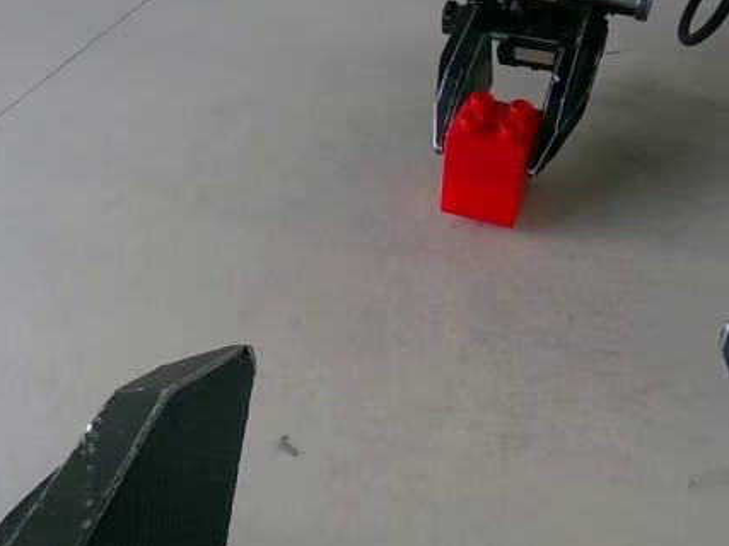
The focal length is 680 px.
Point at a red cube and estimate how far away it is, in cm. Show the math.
Location: (490, 135)
Opposite edges: (473, 219), (499, 103)
Size in the image = sqrt((499 - 473)**2 + (219 - 103)**2) = 119 px
Actual size ~ 4.5 cm
Depth = focal length * actual size / size in the image = 680 * 4.5 / 119 = 25.7 cm
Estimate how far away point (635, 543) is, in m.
0.183
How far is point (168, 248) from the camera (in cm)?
25.8
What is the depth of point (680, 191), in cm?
28.6
